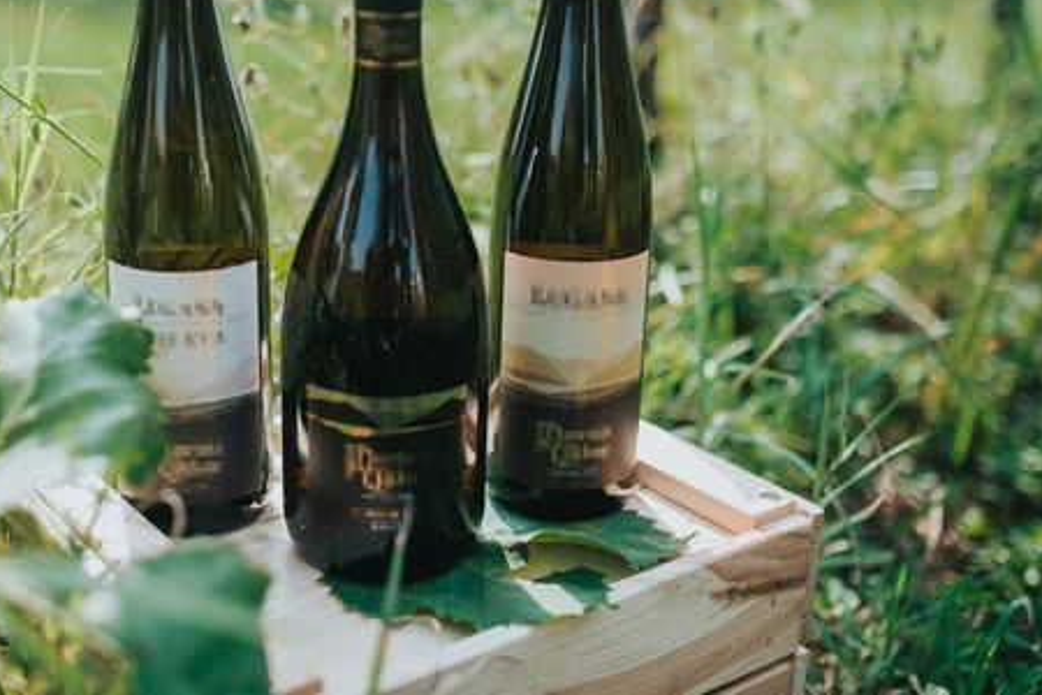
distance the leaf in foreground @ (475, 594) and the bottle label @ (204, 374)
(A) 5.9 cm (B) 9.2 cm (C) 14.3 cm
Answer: C
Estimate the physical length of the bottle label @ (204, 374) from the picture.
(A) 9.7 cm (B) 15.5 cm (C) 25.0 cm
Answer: A
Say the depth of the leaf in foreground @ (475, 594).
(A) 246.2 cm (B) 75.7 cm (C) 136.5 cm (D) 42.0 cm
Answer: B
